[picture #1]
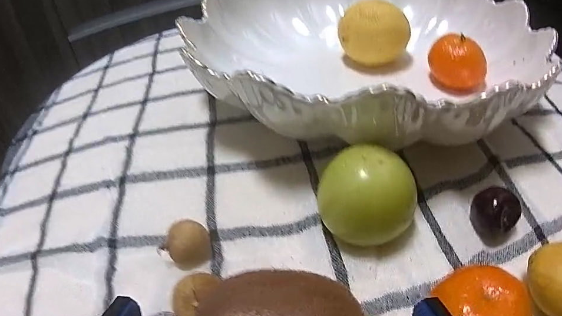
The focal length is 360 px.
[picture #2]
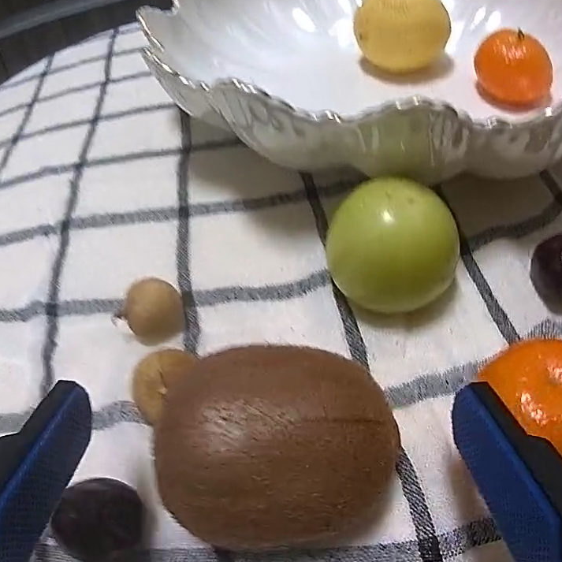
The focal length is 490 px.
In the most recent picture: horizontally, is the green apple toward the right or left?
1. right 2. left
1.
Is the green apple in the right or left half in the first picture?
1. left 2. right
2.
